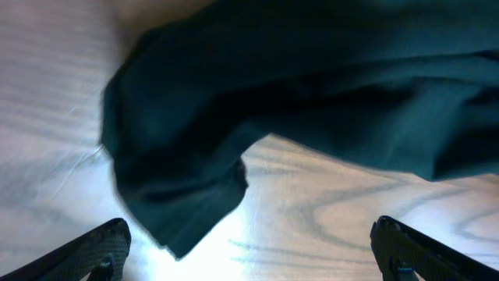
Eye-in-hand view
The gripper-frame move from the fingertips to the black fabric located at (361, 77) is two inches right, two inches up and three inches forward.
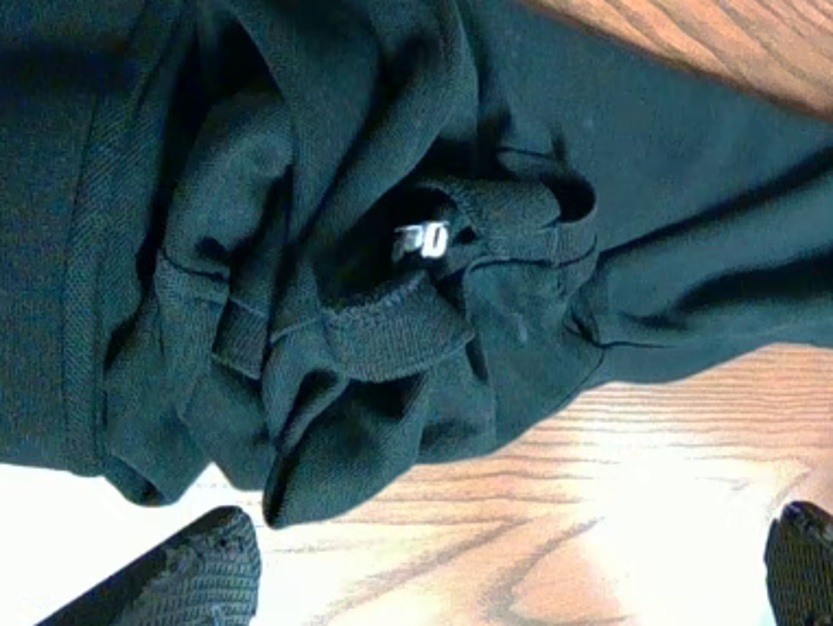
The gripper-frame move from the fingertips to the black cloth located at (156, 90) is three inches left, two inches up and four inches forward.
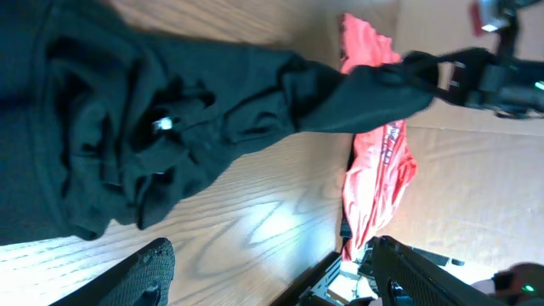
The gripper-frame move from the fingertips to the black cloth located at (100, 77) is five inches left, one inch up and five inches forward.
